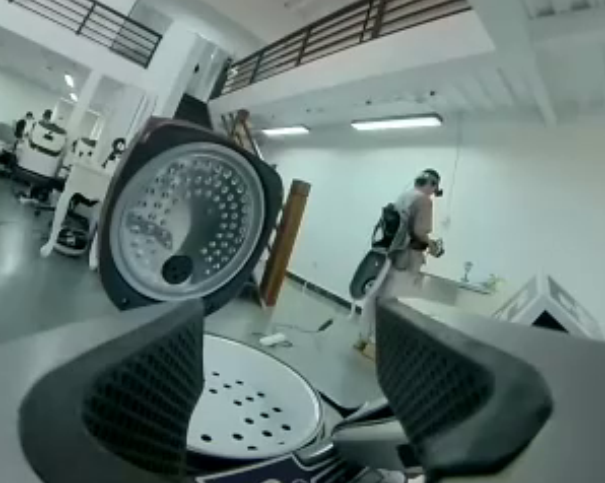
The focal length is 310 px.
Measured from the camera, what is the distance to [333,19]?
332.9cm

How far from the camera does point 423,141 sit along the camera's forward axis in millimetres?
3395

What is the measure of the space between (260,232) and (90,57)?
606.9 cm

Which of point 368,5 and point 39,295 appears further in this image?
point 368,5

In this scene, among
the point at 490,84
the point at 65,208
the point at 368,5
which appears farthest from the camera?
the point at 368,5

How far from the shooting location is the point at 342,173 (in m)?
4.30

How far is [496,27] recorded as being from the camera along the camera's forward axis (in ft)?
4.61

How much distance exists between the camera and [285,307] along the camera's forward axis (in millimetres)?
3128

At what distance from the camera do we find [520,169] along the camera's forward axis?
99.86 inches

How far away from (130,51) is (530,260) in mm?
7002

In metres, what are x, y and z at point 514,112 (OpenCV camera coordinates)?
(2.207, -1.194, 2.583)

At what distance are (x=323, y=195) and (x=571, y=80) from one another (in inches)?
131.81

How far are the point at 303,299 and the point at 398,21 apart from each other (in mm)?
3231

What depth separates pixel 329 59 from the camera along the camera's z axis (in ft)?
9.77

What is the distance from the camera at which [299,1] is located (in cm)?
580.0

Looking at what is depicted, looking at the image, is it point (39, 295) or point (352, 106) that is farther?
point (352, 106)

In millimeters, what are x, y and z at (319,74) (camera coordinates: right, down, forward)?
(211, -1875, 3084)

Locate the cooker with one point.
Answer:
(285, 481)
